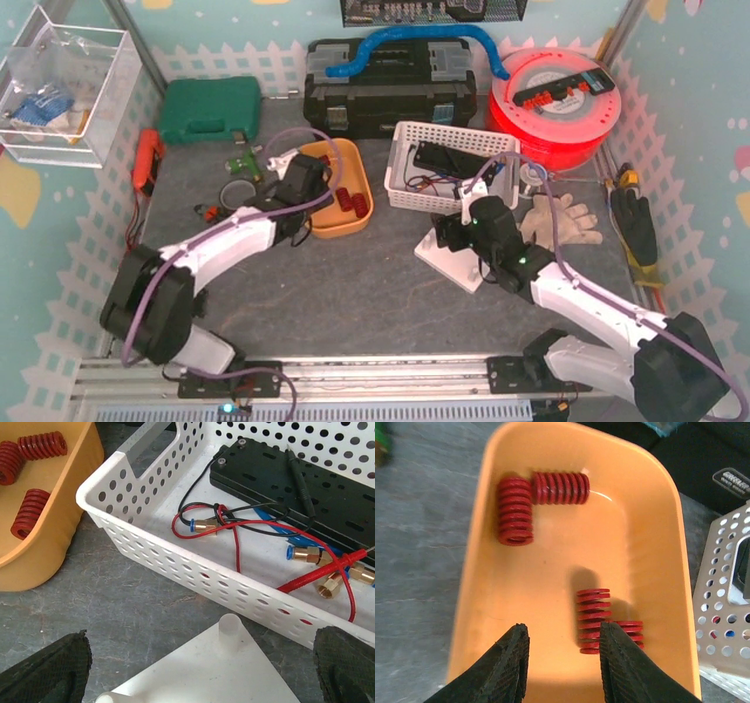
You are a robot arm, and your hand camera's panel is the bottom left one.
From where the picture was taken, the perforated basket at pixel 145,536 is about 18 cm away.
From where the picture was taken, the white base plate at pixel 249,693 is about 19 cm away.
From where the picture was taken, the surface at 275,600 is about 16 cm away.
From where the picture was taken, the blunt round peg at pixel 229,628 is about 16 cm away.
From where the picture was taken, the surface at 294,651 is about 21 cm away.
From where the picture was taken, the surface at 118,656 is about 22 cm away.
